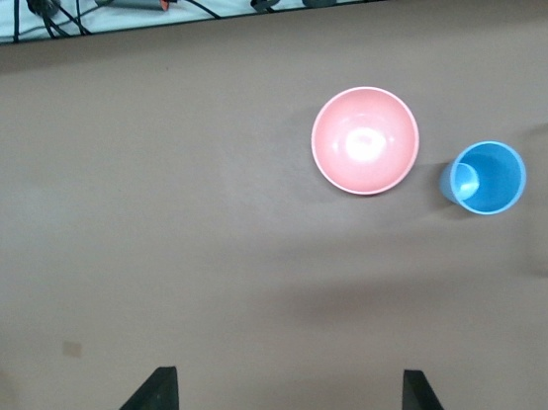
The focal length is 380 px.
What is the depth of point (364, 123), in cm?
52.3
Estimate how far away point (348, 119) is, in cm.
51.8
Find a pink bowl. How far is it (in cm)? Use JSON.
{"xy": [366, 138], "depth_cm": 52.9}
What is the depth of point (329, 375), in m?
0.579
